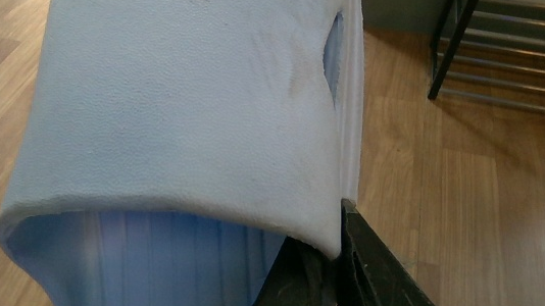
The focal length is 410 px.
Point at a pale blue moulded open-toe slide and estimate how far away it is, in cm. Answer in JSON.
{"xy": [192, 137], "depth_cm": 6.9}
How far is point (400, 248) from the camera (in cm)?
65.2
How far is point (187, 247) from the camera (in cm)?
12.0
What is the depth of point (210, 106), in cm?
7.2
